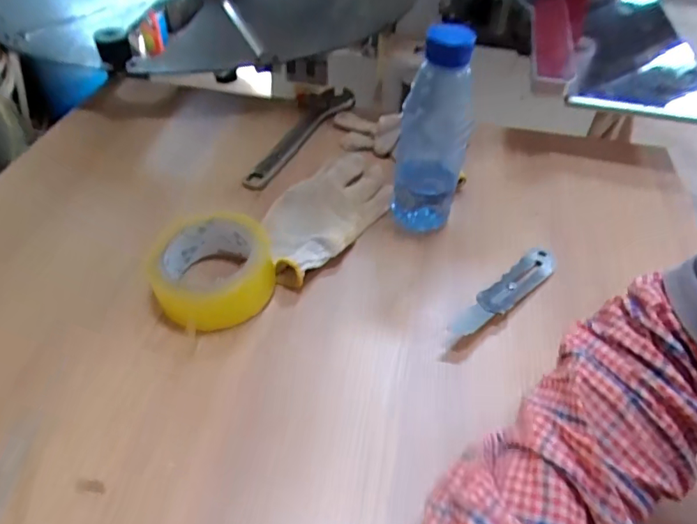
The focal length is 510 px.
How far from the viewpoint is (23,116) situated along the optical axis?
5.534ft

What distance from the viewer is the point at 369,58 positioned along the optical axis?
1283mm

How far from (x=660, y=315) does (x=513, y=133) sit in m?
0.42

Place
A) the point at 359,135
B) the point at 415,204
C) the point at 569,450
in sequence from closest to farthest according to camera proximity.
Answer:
1. the point at 569,450
2. the point at 415,204
3. the point at 359,135

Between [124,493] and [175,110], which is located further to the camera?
[175,110]

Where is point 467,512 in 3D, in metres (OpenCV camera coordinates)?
(0.062, 0.130, 0.266)

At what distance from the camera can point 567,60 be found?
1.14 m

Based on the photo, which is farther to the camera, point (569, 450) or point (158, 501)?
point (158, 501)

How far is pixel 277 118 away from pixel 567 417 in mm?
535

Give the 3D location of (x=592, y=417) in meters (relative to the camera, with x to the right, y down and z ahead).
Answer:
(0.135, 0.086, 0.283)

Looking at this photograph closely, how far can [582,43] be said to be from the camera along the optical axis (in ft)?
3.75

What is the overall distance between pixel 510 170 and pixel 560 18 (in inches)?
21.74

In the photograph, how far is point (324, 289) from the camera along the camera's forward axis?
19.06 inches

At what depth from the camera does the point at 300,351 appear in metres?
0.44

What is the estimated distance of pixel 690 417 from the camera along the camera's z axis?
0.899 ft

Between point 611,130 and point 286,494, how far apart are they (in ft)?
3.14

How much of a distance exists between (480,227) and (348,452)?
0.32 m

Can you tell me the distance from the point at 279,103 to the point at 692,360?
57.5cm

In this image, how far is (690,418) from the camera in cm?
27.4

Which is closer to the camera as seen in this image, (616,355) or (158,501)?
(616,355)

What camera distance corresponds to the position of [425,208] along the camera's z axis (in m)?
0.53

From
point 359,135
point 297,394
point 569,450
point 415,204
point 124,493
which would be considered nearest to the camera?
point 569,450

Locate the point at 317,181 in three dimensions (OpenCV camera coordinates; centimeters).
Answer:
(-3.3, -8.4, 53.5)
